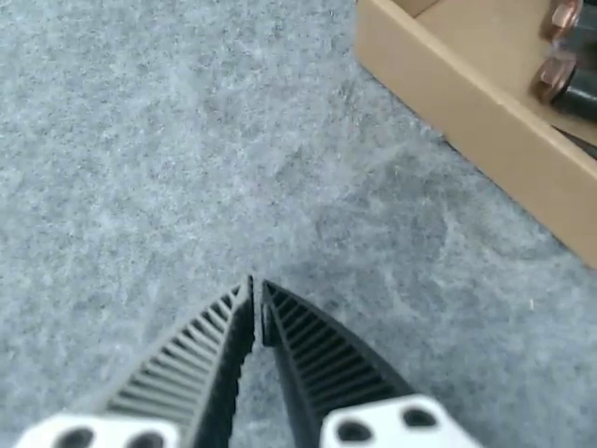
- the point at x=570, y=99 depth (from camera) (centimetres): 17.9
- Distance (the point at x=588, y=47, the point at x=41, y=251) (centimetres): 25.9
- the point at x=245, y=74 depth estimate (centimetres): 21.5
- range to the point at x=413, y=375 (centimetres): 16.7
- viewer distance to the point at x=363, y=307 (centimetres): 17.6
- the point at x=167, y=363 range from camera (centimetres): 9.1
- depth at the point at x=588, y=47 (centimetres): 18.0
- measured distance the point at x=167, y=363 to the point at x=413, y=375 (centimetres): 11.0
